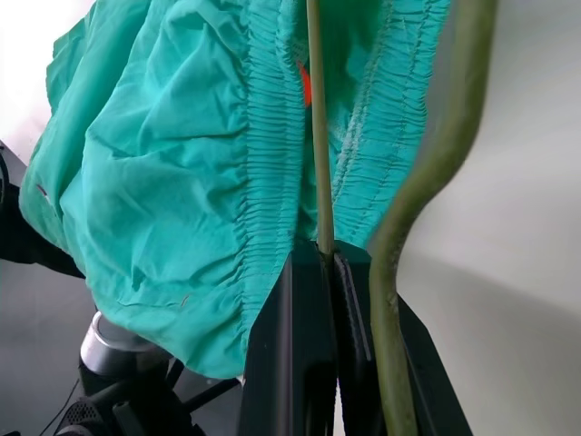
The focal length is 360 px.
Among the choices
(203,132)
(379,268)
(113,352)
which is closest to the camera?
(379,268)

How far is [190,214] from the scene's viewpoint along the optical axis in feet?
0.399

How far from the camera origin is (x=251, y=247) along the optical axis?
121 millimetres

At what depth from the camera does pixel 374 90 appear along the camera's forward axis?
119mm

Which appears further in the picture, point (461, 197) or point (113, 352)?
point (113, 352)

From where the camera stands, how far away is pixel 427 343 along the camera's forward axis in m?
0.062

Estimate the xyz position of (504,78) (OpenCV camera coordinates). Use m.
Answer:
(0.082, -0.053, 0.134)

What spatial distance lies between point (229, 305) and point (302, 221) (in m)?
0.038

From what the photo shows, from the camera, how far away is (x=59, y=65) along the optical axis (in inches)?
11.75

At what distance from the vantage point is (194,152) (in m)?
0.116

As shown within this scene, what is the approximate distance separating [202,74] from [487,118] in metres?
0.104

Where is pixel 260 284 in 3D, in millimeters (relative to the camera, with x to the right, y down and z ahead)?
(-9, 22, 118)

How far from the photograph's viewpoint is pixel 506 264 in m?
0.123

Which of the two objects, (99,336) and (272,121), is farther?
(99,336)

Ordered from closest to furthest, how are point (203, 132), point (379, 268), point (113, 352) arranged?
point (379, 268), point (203, 132), point (113, 352)

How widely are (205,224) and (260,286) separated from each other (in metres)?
0.028

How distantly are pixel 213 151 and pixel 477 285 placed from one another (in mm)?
102

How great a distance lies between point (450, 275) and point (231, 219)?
8.2 cm

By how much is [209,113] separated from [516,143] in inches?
4.35

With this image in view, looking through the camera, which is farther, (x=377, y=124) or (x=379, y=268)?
(x=377, y=124)

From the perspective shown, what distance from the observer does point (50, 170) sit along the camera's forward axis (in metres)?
0.232

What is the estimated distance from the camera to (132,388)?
0.329 meters

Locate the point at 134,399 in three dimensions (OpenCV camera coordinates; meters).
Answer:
(-0.137, 0.162, 0.317)
